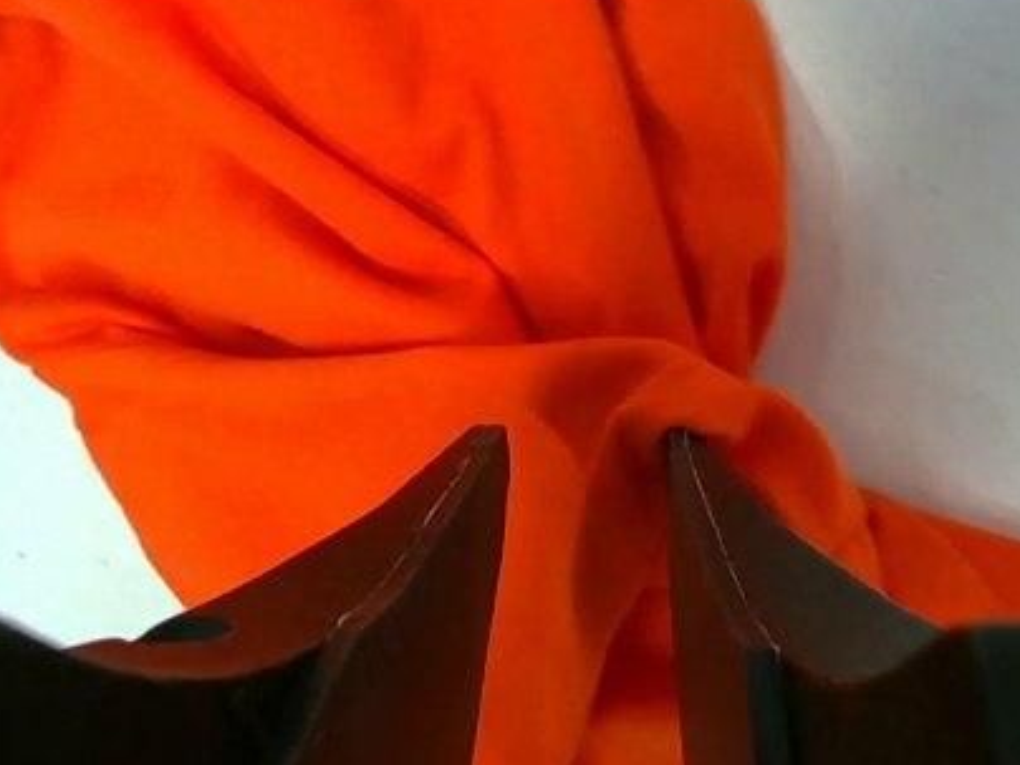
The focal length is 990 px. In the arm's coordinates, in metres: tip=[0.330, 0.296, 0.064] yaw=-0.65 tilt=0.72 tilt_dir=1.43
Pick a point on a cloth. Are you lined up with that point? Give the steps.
Cloth: at (364, 112)
Where the gripper would land if lowered straight down: (610, 430)
Error right in the picture ≈ -0.055 m
Error up in the picture ≈ 0.047 m
Picture right, in the arm's axes = (cos(yaw), sin(yaw)) = (cos(-0.65), sin(-0.65)) = (0.796, -0.605)
Picture up, in the arm's axes = (-sin(yaw), cos(yaw)) = (0.605, 0.796)
Move = error right × picture right + error up × picture up = -0.055 × (0.796, -0.605) + 0.047 × (0.605, 0.796) = (-0.015, 0.071) m
Target = tip + move = (0.330, 0.296) + (-0.015, 0.071) = (0.315, 0.367) m
Length of the move = √((-0.015)² + 0.071²) = 0.073 m
Lined up (within 0.02 m)? 0.073 ≥ 0.02, so no
